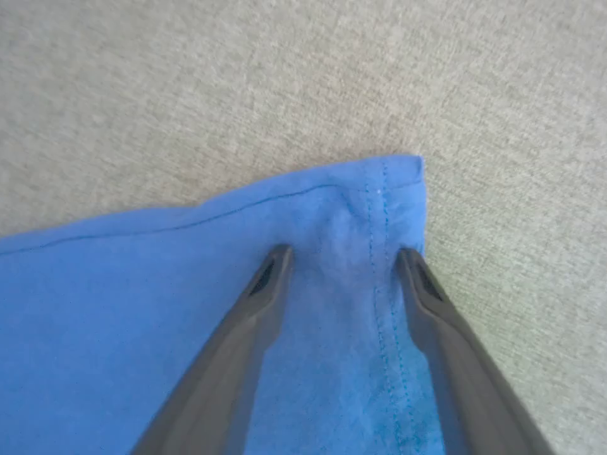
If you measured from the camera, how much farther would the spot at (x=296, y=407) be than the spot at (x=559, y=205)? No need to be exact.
about 24 millimeters
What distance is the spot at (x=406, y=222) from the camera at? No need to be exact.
about 106 millimeters
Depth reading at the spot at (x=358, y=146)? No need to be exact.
about 105 millimeters
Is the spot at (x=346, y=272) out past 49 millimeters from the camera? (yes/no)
yes
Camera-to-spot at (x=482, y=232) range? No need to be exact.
about 102 millimeters
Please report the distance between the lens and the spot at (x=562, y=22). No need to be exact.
about 91 millimeters
